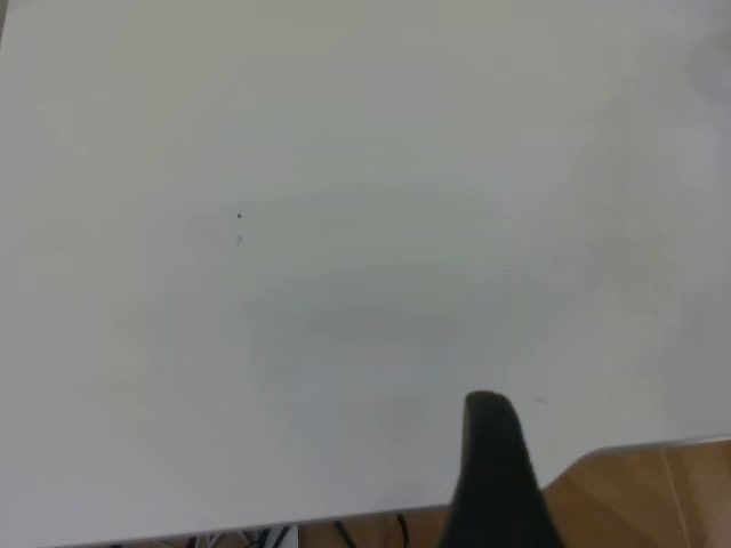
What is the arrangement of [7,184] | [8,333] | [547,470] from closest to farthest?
[547,470] < [8,333] < [7,184]

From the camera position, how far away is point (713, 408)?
0.461 metres

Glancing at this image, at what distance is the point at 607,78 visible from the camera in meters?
0.574

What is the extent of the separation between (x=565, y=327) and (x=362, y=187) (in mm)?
185

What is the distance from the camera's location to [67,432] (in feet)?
1.558

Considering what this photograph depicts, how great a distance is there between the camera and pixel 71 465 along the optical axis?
46.6 centimetres

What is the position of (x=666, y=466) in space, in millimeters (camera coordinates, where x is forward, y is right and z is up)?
(1408, 584, -368)

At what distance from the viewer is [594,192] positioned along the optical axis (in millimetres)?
531

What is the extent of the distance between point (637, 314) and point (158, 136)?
39.4cm

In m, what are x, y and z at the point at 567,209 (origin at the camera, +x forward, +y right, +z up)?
(0.526, 0.145, 0.055)

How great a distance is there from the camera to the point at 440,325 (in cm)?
49.3

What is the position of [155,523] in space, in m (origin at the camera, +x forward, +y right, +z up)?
(0.448, -0.138, -0.153)

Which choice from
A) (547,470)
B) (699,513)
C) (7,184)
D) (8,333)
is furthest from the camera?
(699,513)

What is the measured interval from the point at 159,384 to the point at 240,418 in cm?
6.3

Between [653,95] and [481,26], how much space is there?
154 mm

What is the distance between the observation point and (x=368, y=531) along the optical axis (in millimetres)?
1328

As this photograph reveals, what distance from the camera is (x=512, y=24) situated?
60.2 centimetres

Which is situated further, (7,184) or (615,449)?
(7,184)

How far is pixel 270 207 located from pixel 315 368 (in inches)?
5.35

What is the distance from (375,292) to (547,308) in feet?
0.402

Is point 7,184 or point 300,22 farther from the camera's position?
point 300,22

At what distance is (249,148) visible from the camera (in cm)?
56.3

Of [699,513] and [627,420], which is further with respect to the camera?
[699,513]
